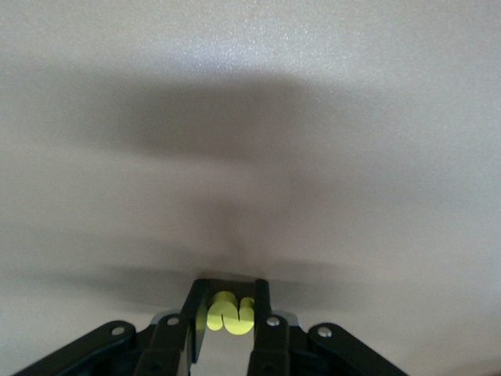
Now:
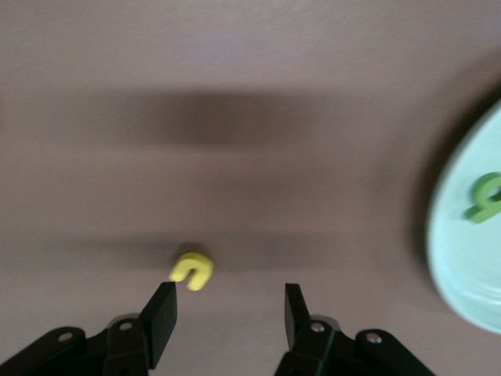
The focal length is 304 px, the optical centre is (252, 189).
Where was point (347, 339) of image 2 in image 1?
on the gripper
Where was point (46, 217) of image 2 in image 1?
out of view
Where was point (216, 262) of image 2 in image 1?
out of view
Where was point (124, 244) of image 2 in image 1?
out of view
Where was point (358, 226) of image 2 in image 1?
out of view
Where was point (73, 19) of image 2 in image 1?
[85, 289]
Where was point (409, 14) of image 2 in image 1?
[407, 326]
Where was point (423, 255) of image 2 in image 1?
out of view
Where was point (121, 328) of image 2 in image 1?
on the gripper
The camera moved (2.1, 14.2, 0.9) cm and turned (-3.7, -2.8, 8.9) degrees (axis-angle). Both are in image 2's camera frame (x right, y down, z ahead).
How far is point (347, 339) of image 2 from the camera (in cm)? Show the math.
Same point in image 1: it moves with the camera, so can't triangulate
Depth by eye: about 11.4 cm
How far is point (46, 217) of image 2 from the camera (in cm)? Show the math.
Same point in image 1: out of view, so can't triangulate
Depth by eye: about 19.8 cm
